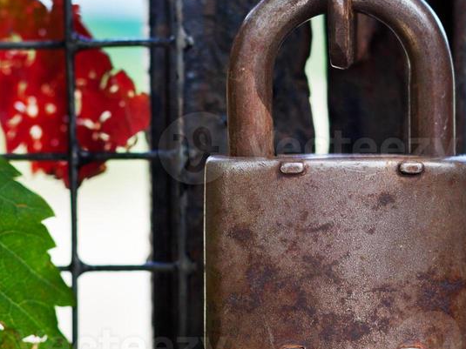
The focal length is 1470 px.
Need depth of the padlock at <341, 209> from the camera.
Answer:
12.7 inches.
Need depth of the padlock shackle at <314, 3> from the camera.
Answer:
13.0 inches.
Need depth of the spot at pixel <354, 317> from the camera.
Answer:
12.7 inches.
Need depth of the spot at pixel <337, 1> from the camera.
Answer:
12.7 inches.
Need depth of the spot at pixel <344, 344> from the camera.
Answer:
12.6 inches.
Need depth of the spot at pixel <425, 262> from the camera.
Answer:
12.8 inches.
